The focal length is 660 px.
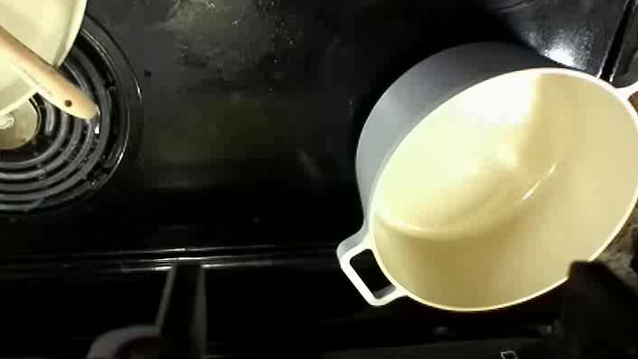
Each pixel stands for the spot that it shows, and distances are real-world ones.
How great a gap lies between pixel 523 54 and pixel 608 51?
139mm

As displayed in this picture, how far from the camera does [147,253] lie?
0.68 meters

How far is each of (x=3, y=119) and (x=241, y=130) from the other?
8.39 inches

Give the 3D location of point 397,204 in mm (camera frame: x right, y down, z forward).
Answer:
(81, 27, 706)

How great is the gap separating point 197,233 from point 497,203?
322 millimetres

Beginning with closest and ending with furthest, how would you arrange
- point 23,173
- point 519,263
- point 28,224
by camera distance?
point 23,173 → point 28,224 → point 519,263

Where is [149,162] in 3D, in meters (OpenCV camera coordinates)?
(-0.163, -0.016, 0.631)

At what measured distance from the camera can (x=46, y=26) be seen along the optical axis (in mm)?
521

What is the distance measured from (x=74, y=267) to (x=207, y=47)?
0.27m

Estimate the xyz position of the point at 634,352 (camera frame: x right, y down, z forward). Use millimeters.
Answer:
(61, 34, 134)

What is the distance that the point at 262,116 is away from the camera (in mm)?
635

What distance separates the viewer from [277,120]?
641mm

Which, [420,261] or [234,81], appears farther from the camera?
[420,261]

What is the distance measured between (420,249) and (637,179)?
20.8cm

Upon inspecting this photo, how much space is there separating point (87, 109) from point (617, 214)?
1.565 ft

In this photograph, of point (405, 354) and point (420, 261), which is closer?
point (405, 354)

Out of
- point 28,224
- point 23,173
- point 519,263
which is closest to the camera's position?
point 23,173

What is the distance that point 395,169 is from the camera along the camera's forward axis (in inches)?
27.12

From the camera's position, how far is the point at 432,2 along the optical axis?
616 millimetres

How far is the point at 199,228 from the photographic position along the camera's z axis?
0.68 m

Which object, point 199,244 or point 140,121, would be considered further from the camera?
point 199,244

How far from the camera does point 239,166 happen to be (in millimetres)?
656

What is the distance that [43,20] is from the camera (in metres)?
0.52
